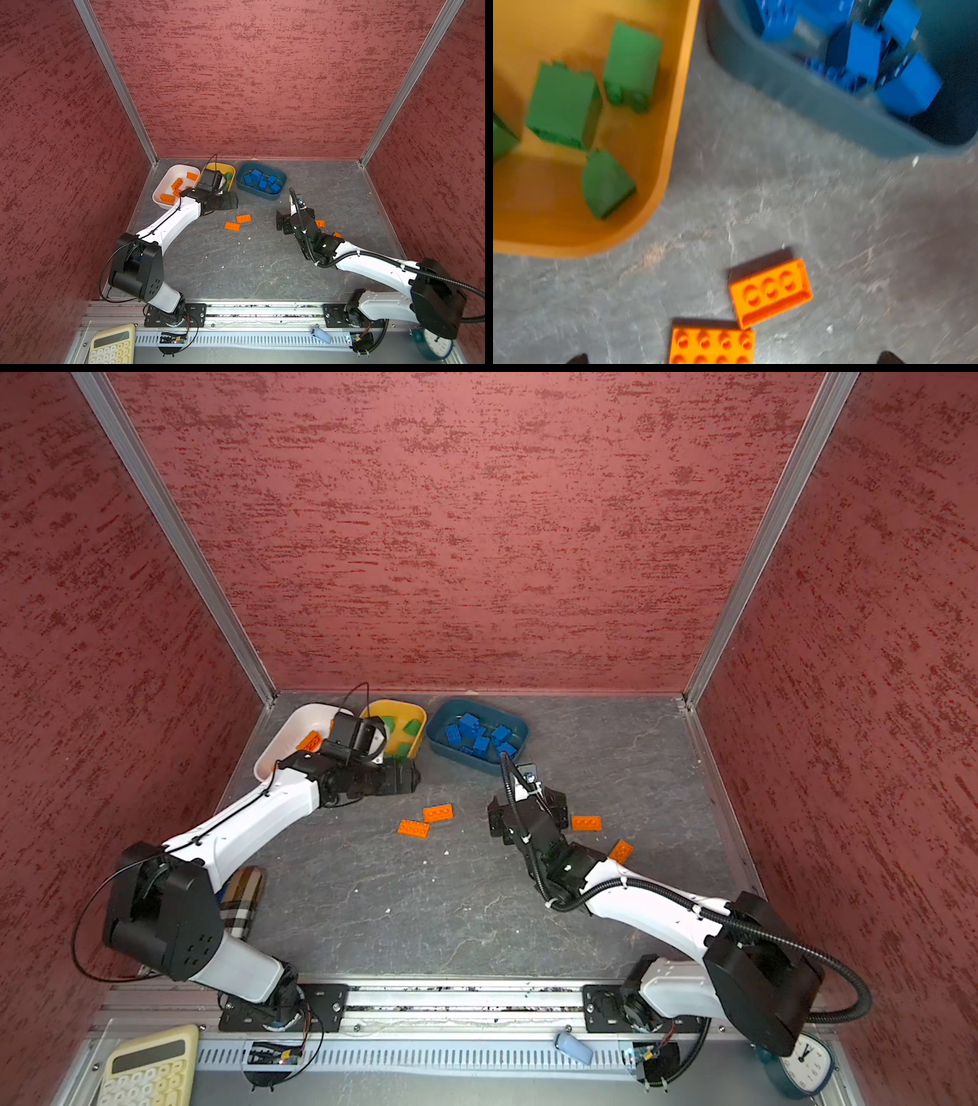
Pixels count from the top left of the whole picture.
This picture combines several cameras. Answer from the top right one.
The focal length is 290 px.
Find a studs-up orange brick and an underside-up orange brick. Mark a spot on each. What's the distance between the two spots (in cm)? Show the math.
Studs-up orange brick: at (710, 353), depth ≈ 21.4 cm
Underside-up orange brick: at (769, 293), depth ≈ 23.4 cm
Gap across the image ≈ 5.8 cm
Depth gap = 23.4 - 21.4 = 2.0 cm
Distance = sqrt(gap across the image^2 + depth gap^2) = sqrt(5.8^2 + 2.0^2) = 6.1 cm
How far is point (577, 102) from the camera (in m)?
0.178
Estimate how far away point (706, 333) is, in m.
0.214
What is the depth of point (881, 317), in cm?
27.0
